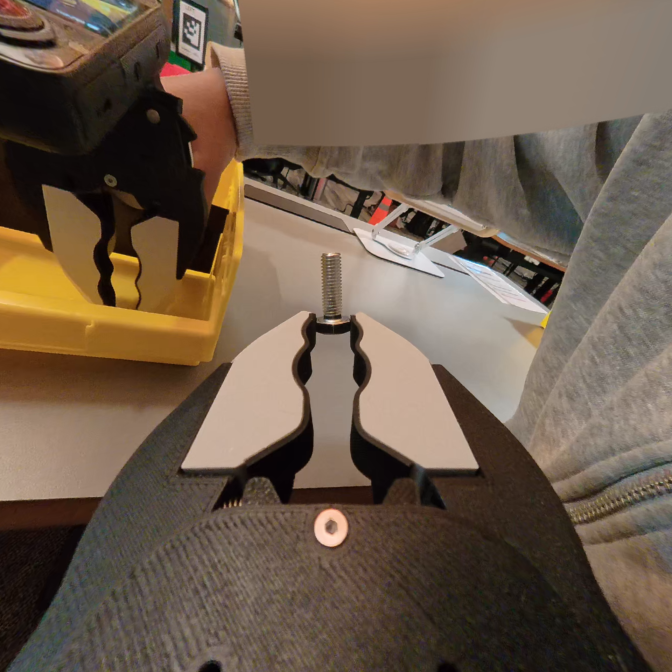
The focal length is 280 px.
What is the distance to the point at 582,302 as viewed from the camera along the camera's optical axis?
19.9 centimetres

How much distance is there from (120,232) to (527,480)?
12.82 inches

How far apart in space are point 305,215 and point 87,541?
2.222 feet

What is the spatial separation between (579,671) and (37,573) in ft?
3.099

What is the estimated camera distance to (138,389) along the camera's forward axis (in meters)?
0.185

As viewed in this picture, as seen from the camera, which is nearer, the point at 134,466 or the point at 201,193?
the point at 134,466

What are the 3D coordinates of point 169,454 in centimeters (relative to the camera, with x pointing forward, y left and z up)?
(6.7, 3.9, -2.8)

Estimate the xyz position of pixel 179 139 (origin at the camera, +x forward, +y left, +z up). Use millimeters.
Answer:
(151, 84, 105)

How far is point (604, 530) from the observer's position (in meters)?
0.147

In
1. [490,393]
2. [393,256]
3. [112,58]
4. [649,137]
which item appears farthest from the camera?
[393,256]

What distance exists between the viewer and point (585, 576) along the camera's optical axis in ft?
0.155

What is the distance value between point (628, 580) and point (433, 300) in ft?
1.492

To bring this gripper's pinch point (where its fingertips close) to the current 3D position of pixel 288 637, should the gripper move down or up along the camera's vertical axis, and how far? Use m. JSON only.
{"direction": "down", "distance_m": 0.051}

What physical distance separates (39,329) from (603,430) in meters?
0.314

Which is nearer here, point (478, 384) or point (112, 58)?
point (112, 58)

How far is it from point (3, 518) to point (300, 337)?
0.160m

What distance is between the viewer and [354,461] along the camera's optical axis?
79 millimetres

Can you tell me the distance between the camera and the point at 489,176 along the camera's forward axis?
0.259m

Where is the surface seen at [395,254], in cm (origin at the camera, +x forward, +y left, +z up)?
(67.5, -14.3, 19.5)

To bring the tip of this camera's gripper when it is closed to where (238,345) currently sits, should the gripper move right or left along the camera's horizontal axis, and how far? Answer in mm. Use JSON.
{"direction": "left", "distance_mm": 85}

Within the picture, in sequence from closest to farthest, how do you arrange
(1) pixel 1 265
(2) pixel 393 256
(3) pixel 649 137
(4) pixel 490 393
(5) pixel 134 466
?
(5) pixel 134 466 → (3) pixel 649 137 → (1) pixel 1 265 → (4) pixel 490 393 → (2) pixel 393 256

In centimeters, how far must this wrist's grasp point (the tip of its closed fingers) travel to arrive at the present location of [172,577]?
11.3

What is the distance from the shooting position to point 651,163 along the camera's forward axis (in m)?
0.160

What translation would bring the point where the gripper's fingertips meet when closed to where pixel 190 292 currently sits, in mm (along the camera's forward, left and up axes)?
(134, 142, 34)

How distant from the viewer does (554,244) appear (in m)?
0.272

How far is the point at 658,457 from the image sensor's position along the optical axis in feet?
0.441

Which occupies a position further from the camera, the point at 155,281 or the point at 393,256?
the point at 393,256
